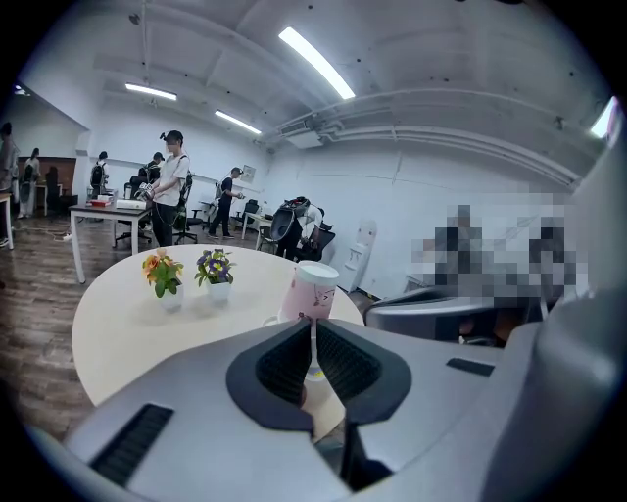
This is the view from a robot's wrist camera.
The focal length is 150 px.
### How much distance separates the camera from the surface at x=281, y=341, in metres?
0.07 m

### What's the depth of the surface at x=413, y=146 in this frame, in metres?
2.03 m

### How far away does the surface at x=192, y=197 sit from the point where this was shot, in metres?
3.51 m

